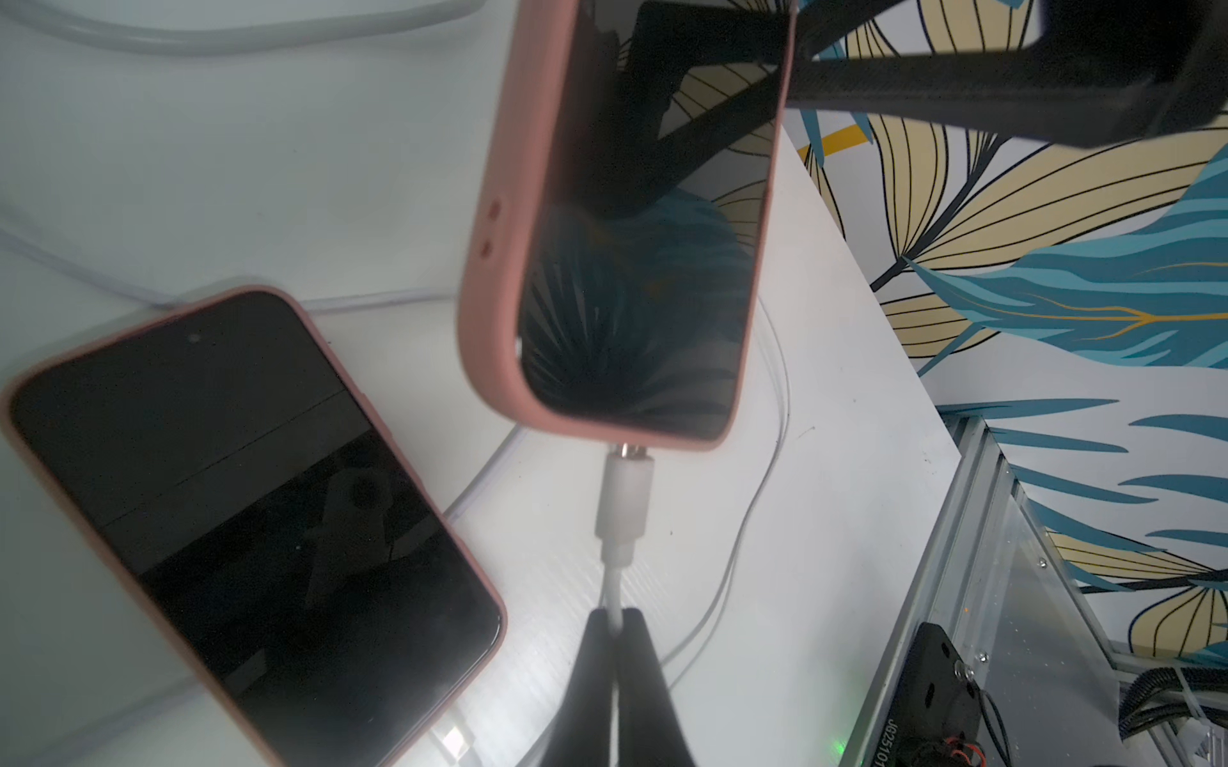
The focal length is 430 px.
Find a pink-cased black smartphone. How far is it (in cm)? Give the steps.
Pixel: (202, 438)
Edge pixels: (124, 332), (425, 728)
Size in pixels = sqrt((425 - 124)^2 + (728 - 332)^2) = 497 px
Real size ≈ 14.9 cm
Depth = focal length * real size / size in pixels = 430 * 14.9 / 497 = 12.9 cm
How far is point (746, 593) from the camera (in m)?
0.238
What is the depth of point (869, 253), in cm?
41.6
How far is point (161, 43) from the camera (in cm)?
15.7
